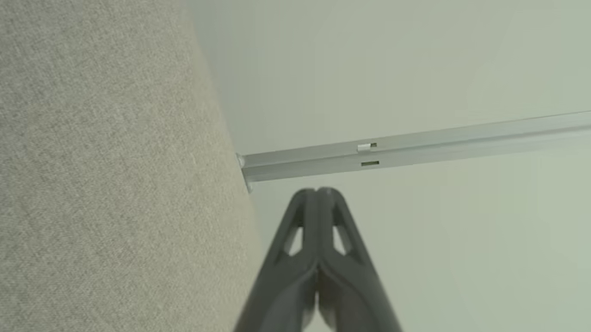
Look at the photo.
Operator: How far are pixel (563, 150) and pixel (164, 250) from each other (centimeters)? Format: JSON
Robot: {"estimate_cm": 70.3}
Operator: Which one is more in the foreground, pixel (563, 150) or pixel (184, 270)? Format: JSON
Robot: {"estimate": "pixel (184, 270)"}
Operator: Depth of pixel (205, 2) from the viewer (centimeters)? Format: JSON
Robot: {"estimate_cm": 65.3}
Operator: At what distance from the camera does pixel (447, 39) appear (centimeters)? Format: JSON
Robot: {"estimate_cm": 62.1}
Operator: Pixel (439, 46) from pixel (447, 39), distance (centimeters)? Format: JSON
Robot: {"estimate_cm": 1.6}
